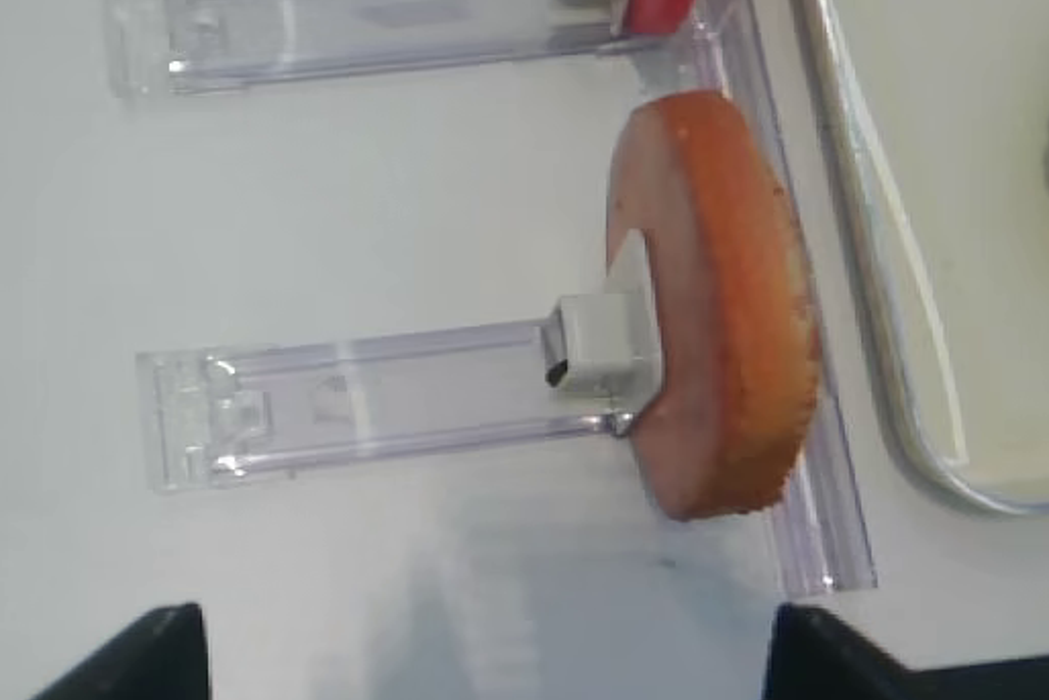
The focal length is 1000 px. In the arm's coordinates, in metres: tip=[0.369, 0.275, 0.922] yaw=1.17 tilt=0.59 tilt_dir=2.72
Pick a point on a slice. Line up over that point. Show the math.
Slice: at (717, 441)
Spot straight below the gripper: (473, 636)
Offset right in the image ≈ 0.047 m
Offset up in the image ≈ 0.036 m
Image right, in the arm's axes = (cos(yaw), sin(yaw)) = (cos(1.17), sin(1.17)) = (0.390, 0.921)
Image up, in the arm's axes = (-sin(yaw), cos(yaw)) = (-0.921, 0.390)
Move = offset right × image right + offset up × image up = 0.047 × (0.390, 0.921) + 0.036 × (-0.921, 0.390) = (-0.015, 0.057) m
Goal = tip + move = (0.369, 0.275) + (-0.015, 0.057) = (0.354, 0.332) m
Length of the move = √((-0.015)² + 0.057²) = 0.059 m
Lined up already (within 0.02 m)? 0.059 ≥ 0.02, so no
